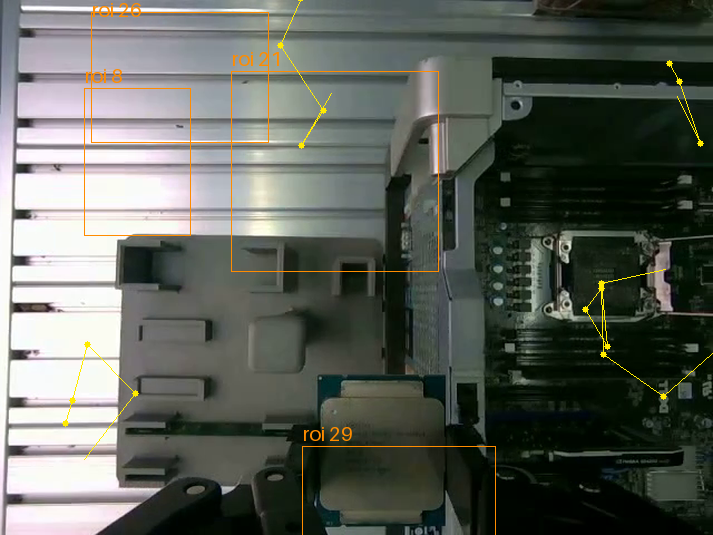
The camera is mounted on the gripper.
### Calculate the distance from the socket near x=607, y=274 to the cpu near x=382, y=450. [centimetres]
The actual distance between the socket near x=607, y=274 and the cpu near x=382, y=450 is close to 30.2 cm.

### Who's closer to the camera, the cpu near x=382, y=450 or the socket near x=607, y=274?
Between the cpu near x=382, y=450 and the socket near x=607, y=274, the one more in the foreground is the cpu.

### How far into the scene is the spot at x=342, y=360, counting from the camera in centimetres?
The distance from the camera to the spot at x=342, y=360 is 36.9 cm.

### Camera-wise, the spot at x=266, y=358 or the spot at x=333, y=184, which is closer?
In the depth comparison of the spot at x=266, y=358 and the spot at x=333, y=184, the closer one is the spot at x=266, y=358.

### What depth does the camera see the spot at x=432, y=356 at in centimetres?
The spot at x=432, y=356 is at a depth of 25.0 cm.

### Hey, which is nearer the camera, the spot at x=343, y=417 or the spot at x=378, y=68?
The nearer to the camera, of the spot at x=343, y=417 and the spot at x=378, y=68, is the spot at x=343, y=417.

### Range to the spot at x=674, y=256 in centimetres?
The spot at x=674, y=256 sits 36.8 cm from the camera.

